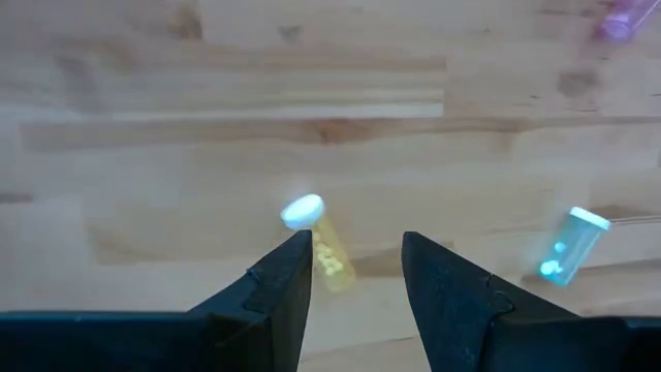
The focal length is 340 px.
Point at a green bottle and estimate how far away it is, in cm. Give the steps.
Location: (567, 246)
Edge pixels: (545, 279), (593, 213)
Apparent size = √((593 - 545)² + (279 - 213)²) = 82 px
Physical size ≈ 6.7 cm
Distance from the camera = focal length · physical size / apparent size = 340 · 6.7 / 82 = 27.8 cm
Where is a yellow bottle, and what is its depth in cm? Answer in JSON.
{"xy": [322, 246], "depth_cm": 24.4}
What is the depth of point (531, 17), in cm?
23.0
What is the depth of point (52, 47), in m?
0.178
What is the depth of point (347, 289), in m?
0.259
